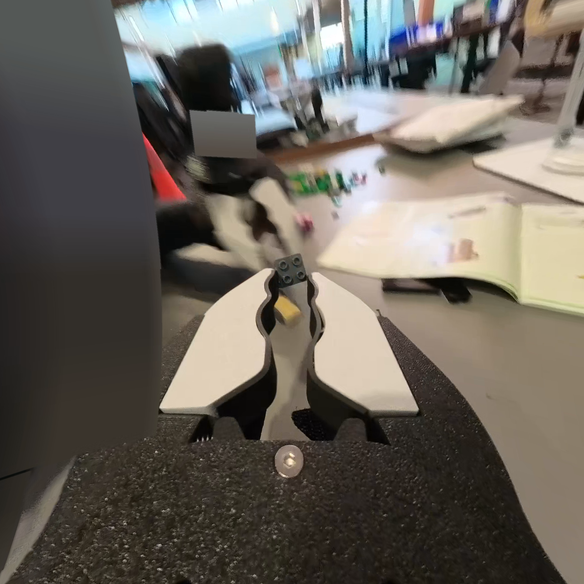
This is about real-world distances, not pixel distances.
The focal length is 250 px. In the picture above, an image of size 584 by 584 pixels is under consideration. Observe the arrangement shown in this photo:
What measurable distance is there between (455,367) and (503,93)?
5338 mm

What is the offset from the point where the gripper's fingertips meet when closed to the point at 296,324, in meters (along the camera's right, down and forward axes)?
(0.004, 0.040, 0.090)

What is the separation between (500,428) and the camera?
0.470 feet

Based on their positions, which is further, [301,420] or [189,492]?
[301,420]

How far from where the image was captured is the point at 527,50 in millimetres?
3833

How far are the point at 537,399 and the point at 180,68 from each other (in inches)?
12.52

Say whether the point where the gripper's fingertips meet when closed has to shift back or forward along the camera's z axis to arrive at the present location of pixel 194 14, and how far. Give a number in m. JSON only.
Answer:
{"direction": "forward", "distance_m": 3.957}

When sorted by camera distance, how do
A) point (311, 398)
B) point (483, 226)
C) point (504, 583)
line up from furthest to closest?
1. point (483, 226)
2. point (311, 398)
3. point (504, 583)

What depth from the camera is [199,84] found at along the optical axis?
0.184 m

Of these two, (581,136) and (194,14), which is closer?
(581,136)

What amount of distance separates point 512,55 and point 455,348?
12.193 ft

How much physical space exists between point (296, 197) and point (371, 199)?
5.67 inches

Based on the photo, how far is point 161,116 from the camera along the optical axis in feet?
8.722

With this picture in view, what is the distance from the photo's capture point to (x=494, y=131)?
47.0 cm

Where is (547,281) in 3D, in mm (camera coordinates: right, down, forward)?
(216, -9, 208)

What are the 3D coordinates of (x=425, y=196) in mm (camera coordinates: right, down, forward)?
(202, -145, 370)

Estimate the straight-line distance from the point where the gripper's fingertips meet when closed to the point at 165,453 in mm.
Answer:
104

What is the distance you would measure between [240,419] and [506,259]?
0.263 meters

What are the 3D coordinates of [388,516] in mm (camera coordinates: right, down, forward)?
(17, 39, 43)

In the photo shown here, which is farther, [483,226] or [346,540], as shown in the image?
[483,226]

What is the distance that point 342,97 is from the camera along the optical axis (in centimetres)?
127.9

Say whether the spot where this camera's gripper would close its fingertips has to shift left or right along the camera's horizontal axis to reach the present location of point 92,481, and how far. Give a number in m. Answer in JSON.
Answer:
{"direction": "left", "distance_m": 0.040}

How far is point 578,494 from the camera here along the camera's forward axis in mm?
118

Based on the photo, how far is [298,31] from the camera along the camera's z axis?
4352 mm

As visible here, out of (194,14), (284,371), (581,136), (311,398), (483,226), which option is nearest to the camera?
(311,398)

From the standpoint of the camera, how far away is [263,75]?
4221 millimetres

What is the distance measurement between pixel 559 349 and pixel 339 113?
3.405ft
